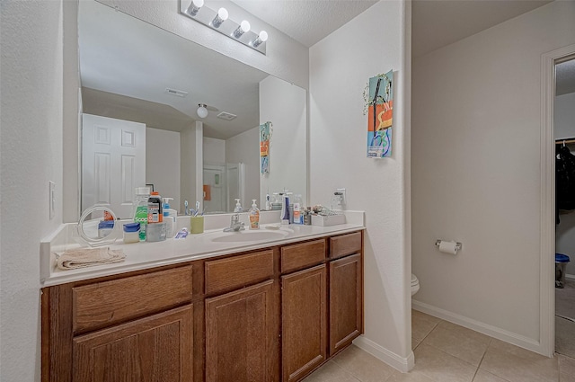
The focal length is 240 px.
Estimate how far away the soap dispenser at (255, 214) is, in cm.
173.5
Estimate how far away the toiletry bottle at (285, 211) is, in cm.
194.1
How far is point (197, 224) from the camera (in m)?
1.489
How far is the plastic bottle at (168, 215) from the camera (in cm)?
133.5
